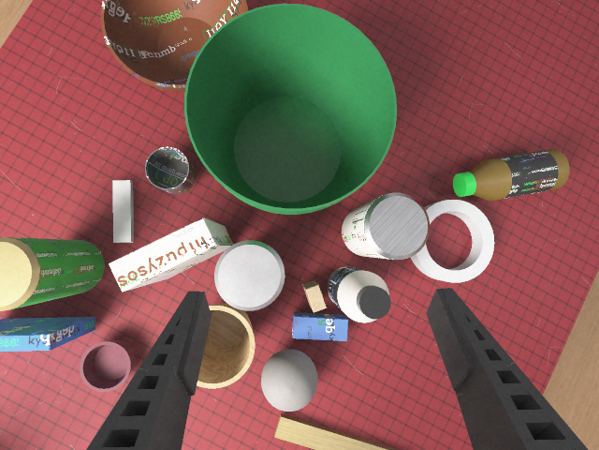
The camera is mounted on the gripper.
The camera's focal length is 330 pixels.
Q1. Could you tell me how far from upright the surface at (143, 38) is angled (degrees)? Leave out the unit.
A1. 49

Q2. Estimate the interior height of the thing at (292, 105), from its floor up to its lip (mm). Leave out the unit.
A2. 136

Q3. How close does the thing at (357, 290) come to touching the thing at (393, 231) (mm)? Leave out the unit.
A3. 17

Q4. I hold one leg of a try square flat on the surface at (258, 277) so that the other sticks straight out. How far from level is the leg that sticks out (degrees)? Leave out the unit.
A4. 90

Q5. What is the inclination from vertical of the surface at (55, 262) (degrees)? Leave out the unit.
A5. 0

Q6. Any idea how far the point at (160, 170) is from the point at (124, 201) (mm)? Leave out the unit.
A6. 58

